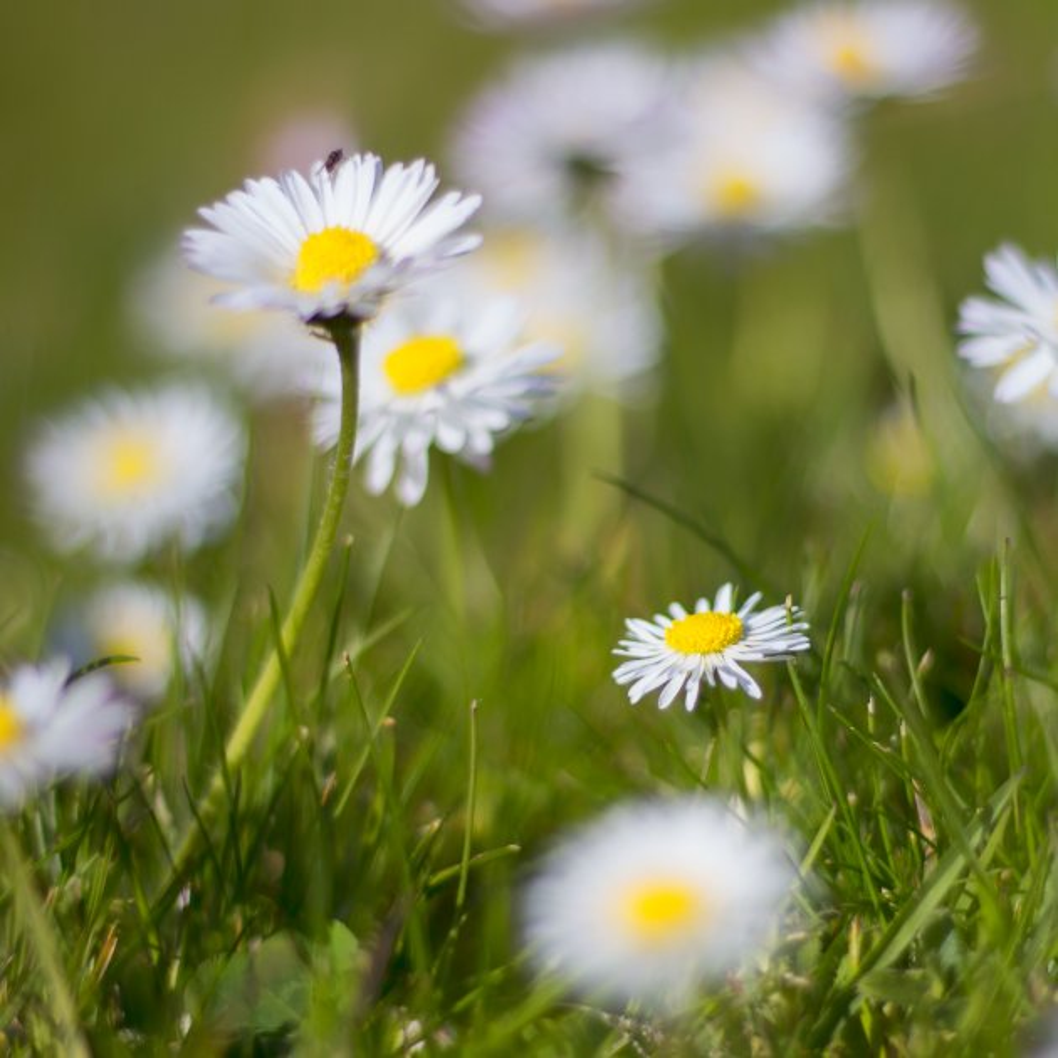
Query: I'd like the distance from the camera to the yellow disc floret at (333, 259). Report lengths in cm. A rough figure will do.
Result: 21 cm.
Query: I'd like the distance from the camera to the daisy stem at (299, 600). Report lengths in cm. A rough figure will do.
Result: 22 cm.
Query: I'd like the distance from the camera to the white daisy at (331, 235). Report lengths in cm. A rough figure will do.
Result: 21 cm.
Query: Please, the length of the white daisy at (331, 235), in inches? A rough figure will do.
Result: 1 in.
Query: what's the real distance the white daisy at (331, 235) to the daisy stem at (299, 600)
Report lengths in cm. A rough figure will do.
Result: 3 cm.
